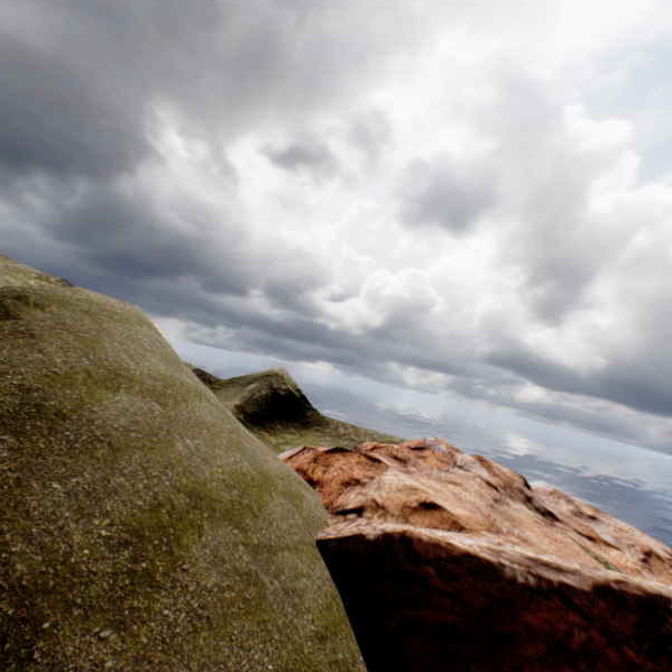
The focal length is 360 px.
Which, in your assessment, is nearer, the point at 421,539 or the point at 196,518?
the point at 196,518

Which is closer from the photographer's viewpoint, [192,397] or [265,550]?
[265,550]

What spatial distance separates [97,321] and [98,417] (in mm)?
3861

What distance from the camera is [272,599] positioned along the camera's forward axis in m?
7.13

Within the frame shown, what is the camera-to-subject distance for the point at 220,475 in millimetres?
8566

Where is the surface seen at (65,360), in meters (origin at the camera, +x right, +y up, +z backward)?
(-6.00, -0.57, -7.87)

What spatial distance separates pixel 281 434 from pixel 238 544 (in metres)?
20.0

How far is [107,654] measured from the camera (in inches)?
184

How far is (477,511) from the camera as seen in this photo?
15.8 m

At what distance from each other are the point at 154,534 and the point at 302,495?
609cm

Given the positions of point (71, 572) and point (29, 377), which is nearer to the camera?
point (71, 572)

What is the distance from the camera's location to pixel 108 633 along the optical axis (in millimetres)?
4830

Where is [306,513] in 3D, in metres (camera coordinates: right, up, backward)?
(-0.90, -5.46, -10.92)

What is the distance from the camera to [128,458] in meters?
6.95

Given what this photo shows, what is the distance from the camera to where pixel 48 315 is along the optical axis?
8799mm

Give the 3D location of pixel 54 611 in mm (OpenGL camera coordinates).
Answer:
(-3710, -3645, -4634)

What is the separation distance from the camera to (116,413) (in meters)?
7.59

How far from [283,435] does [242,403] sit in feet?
13.4

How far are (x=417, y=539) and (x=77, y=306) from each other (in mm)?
11488

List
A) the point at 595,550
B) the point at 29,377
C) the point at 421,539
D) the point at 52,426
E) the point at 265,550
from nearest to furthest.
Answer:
the point at 52,426
the point at 29,377
the point at 265,550
the point at 421,539
the point at 595,550

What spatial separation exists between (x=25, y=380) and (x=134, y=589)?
4.48m

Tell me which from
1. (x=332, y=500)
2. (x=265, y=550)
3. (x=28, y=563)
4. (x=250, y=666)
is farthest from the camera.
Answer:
(x=332, y=500)

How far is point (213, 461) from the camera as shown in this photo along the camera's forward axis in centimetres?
874
